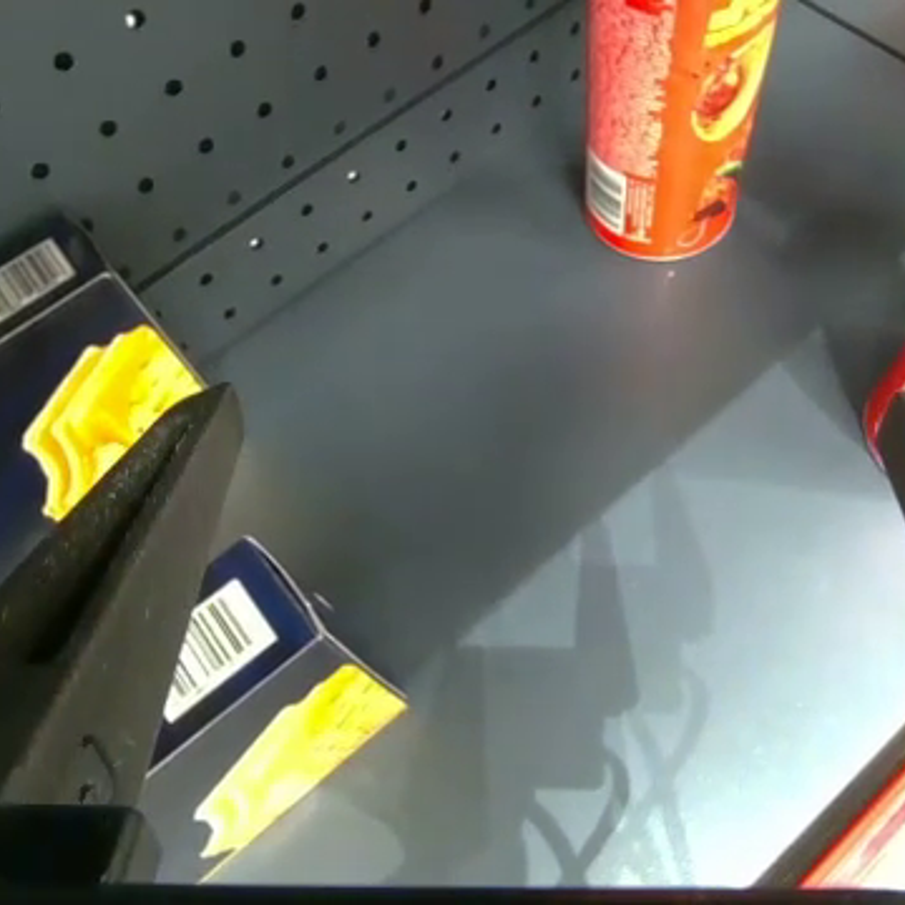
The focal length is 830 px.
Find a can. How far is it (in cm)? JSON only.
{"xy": [677, 61], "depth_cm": 26.5}
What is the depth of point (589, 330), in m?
0.344
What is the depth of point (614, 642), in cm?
28.8
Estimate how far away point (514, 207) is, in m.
0.375
